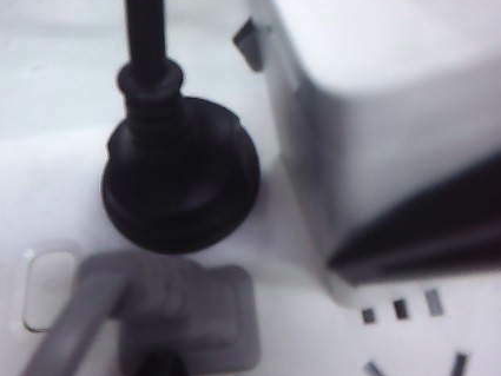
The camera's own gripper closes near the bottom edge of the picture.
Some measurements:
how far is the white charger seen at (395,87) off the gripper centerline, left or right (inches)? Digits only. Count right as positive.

+1.0

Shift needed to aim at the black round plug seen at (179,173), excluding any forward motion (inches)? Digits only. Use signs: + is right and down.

+0.1, -1.0

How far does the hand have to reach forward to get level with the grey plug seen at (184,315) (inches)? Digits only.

0.3

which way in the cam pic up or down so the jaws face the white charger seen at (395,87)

up

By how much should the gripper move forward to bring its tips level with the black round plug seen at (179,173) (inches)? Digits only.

0.9

